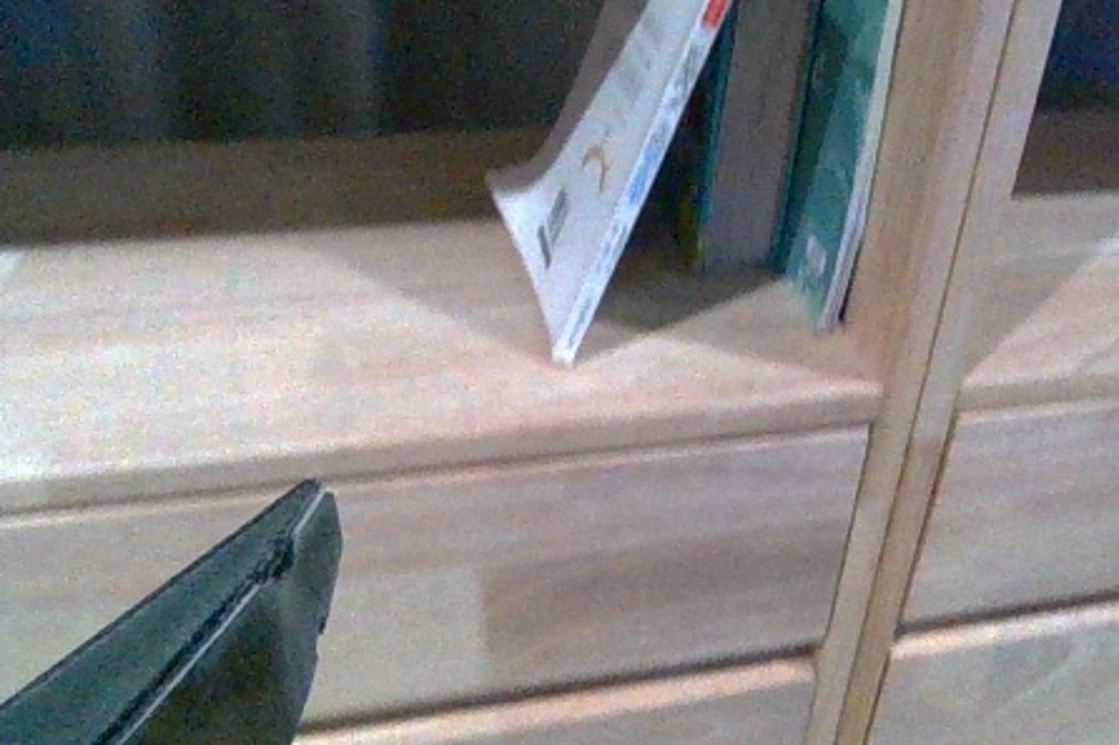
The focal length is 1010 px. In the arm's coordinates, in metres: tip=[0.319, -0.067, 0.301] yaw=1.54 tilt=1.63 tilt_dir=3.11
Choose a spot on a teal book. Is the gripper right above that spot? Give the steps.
Teal book: at (859, 53)
Going straight down, the gripper lands: below the picture
Error right in the picture ≈ 0.078 m
Error up in the picture ≈ 0.313 m
Picture right, in the arm's axes = (cos(yaw), sin(yaw)) = (cos(1.54), sin(1.54)) = (0.031, 1.000)
Picture up, in the arm's axes = (-sin(yaw), cos(yaw)) = (-1.000, 0.031)
Move = error right * picture right + error up * picture up = 0.078 * (0.031, 1.000) + 0.313 * (-1.000, 0.031) = (-0.311, 0.088) m
Goal = tip + move = (0.319, -0.067) + (-0.311, 0.088) = (0.008, 0.021) m
Distance to move = sqrt((-0.311)^2 + 0.088^2) = 0.323 m
Lined up (within 0.02 m)? 0.323 >= 0.02, so no
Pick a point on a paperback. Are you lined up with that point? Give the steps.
Paperback: at (646, 106)
Going straight down, the gripper lands: below the picture
Error right in the picture ≈ -0.004 m
Error up in the picture ≈ 0.294 m
Picture right, in the arm's axes = (cos(yaw), sin(yaw)) = (cos(1.54), sin(1.54)) = (0.031, 1.000)
Picture up, in the arm's axes = (-sin(yaw), cos(yaw)) = (-1.000, 0.031)
Move = error right * picture right + error up * picture up = -0.004 * (0.031, 1.000) + 0.294 * (-1.000, 0.031) = (-0.294, 0.005) m
Goal = tip + move = (0.319, -0.067) + (-0.294, 0.005) = (0.025, -0.062) m
Distance to move = sqrt((-0.294)^2 + 0.005^2) = 0.294 m
Lined up (within 0.02 m)? 0.294 >= 0.02, so no
